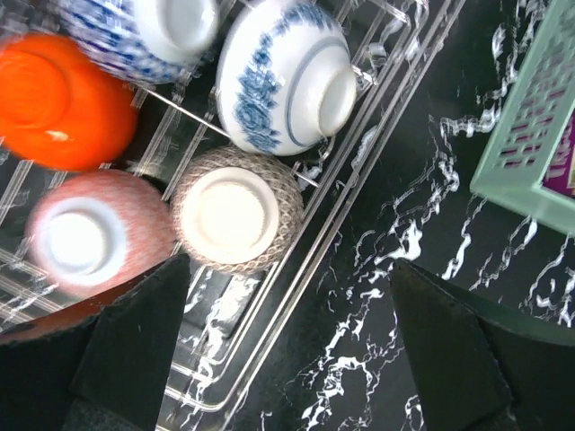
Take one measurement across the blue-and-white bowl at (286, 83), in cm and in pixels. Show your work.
True size ~ 9.9 cm
Opposite edges: (216, 77), (355, 77)
Apparent size = 355 - 216 = 139 px
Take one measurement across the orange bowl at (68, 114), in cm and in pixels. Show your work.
True size ~ 10.0 cm
Opposite edges: (68, 39), (68, 170)
Apparent size = 170 - 39 = 131 px
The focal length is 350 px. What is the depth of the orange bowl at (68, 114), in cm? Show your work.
Distance = focal length * true size / apparent size = 350 * 10.0 / 131 = 26.7 cm
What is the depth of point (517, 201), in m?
0.322
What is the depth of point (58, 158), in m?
0.275
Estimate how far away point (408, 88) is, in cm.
34.7
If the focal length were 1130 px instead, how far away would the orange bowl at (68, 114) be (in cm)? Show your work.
Distance = focal length * true size / apparent size = 1130 * 10.0 / 131 = 86.3 cm
